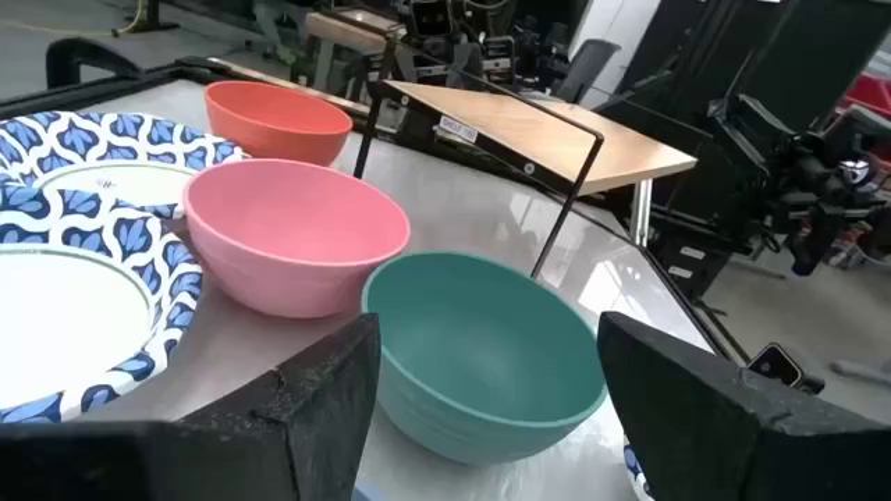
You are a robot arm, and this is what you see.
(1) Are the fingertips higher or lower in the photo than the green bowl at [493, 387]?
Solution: higher
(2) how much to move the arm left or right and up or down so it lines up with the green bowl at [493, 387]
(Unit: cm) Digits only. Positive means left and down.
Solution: [-2.1, 14.5]
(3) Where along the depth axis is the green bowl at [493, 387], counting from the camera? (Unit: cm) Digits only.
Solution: 32.5
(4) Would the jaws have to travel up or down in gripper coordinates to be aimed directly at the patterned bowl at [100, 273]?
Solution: down
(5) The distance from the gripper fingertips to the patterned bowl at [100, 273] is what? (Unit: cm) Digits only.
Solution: 31.1
